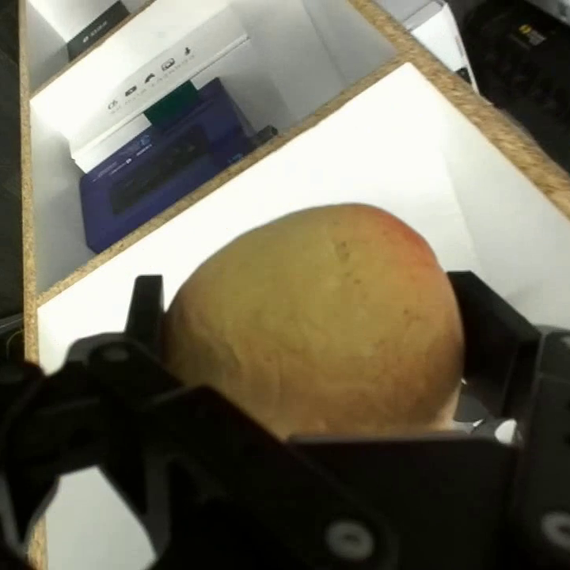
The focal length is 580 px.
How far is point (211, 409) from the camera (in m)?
0.089
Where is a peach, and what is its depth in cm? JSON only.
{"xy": [316, 332], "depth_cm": 12.7}
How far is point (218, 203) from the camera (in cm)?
37.8
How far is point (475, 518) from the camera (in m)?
0.077
